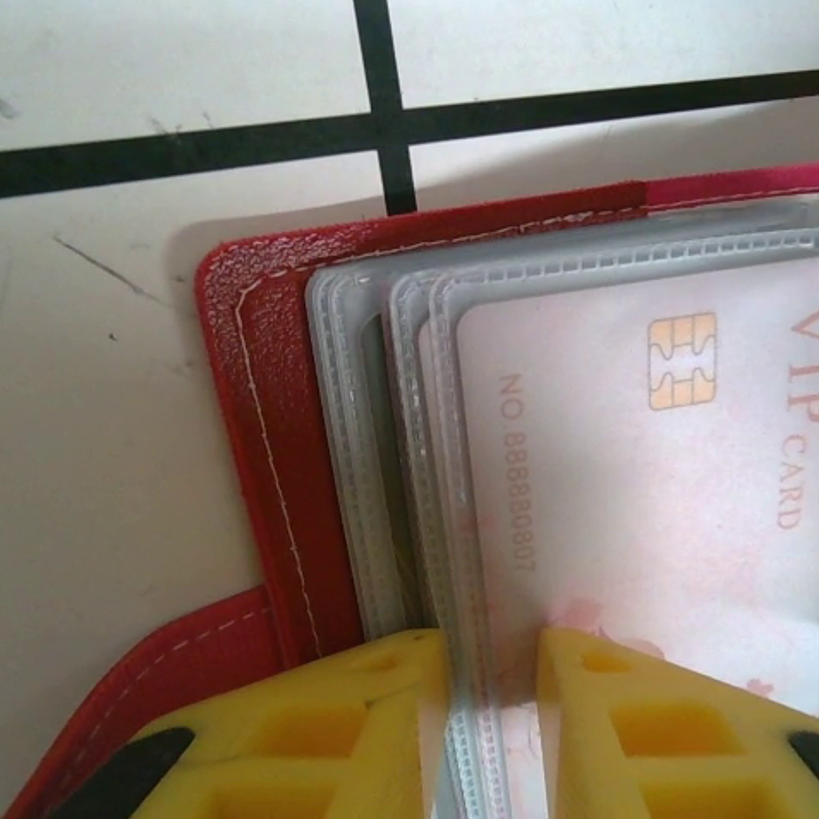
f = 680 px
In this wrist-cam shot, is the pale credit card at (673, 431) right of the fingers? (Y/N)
Y
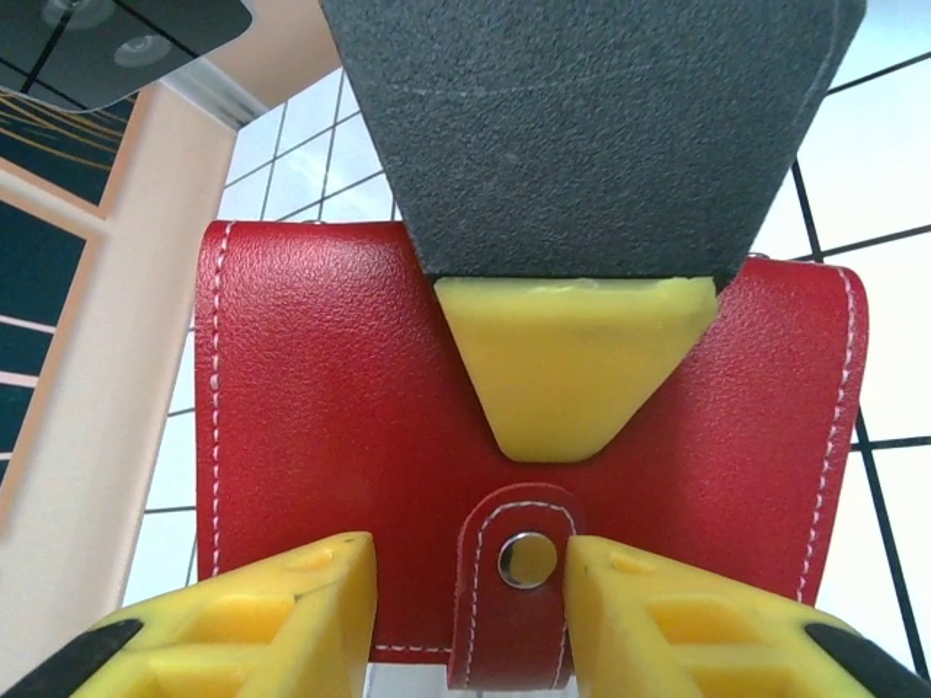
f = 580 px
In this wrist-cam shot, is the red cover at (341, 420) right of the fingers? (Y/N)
N
